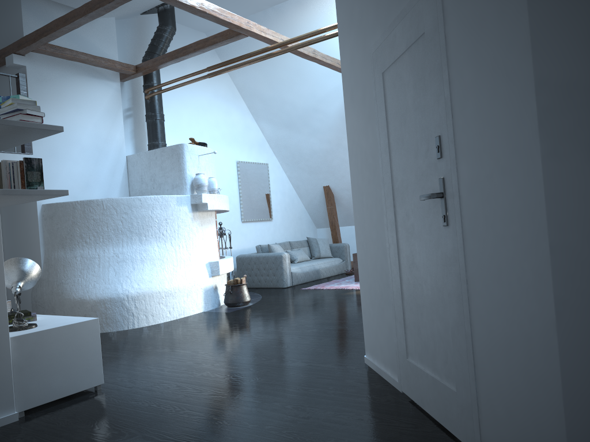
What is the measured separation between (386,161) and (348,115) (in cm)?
83

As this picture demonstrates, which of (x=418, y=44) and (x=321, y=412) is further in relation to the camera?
(x=321, y=412)

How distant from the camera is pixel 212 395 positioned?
10.8 ft

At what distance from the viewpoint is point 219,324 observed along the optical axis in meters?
5.84

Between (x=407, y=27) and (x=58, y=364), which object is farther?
(x=58, y=364)

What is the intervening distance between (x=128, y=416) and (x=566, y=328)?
247 cm

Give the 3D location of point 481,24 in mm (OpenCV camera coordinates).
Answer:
(677, -714, 1855)

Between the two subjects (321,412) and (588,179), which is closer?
(588,179)

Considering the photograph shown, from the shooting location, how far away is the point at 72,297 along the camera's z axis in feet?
19.8

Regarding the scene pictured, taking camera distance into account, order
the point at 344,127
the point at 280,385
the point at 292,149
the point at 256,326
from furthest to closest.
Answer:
1. the point at 292,149
2. the point at 344,127
3. the point at 256,326
4. the point at 280,385

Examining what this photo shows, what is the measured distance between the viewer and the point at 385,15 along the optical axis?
2820 millimetres

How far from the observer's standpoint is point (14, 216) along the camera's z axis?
6784 millimetres

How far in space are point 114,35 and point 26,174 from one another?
195 inches

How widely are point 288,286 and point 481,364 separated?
22.6ft

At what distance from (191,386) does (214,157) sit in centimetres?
482

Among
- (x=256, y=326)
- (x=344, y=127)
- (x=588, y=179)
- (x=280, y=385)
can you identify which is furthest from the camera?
(x=344, y=127)

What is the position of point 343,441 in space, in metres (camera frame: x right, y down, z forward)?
(0.23, 1.05, 2.43)

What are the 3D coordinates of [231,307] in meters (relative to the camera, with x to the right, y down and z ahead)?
(-0.87, 1.20, 7.08)

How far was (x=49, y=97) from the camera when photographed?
6706mm

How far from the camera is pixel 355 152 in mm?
3593

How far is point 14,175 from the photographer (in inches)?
136

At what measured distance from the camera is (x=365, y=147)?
3.36 metres

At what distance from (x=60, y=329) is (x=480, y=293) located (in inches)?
107
